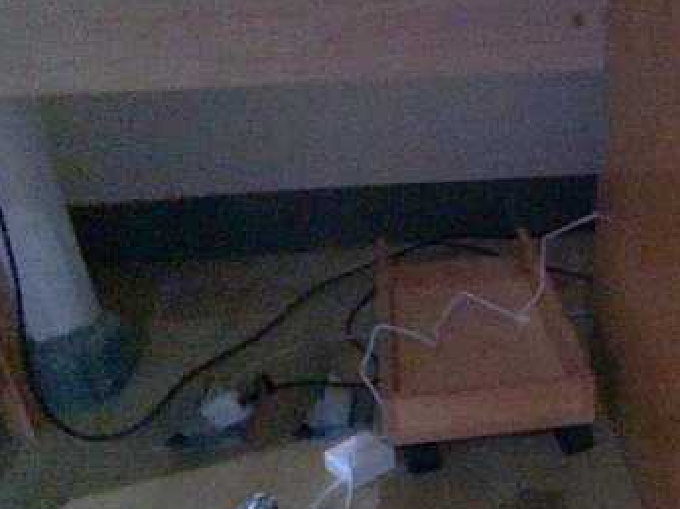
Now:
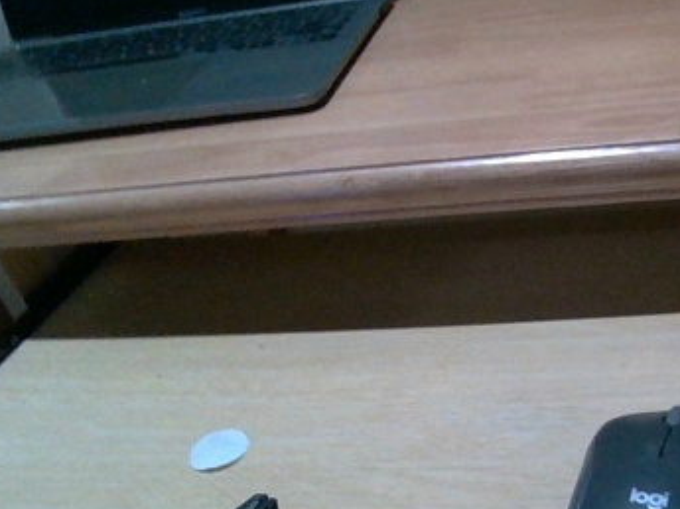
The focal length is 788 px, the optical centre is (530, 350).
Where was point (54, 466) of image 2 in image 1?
out of view
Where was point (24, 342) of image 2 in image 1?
out of view
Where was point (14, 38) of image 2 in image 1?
out of view
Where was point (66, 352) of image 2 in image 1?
out of view
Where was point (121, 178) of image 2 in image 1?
out of view
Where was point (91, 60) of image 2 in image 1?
out of view
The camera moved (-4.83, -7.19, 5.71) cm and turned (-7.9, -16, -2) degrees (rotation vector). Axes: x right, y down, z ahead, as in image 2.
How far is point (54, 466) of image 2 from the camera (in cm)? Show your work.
Same point in image 1: out of view, so can't triangulate
Estimated depth ~ 34.0 cm
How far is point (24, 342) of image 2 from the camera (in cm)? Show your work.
Same point in image 1: out of view, so can't triangulate
Estimated depth ~ 41.8 cm
